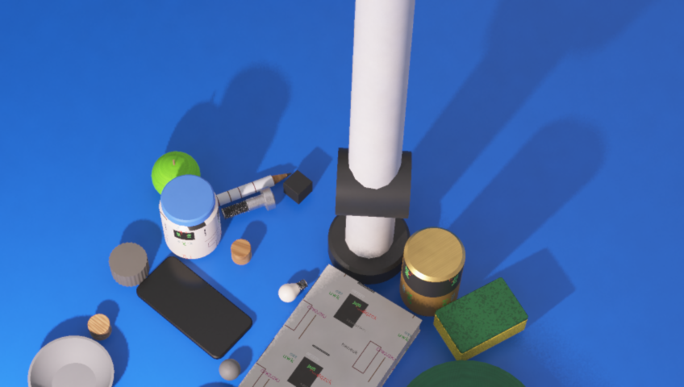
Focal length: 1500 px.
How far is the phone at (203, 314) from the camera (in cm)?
195.0
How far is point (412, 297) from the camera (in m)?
1.85
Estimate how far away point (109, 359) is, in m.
1.81
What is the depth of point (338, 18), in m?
2.10
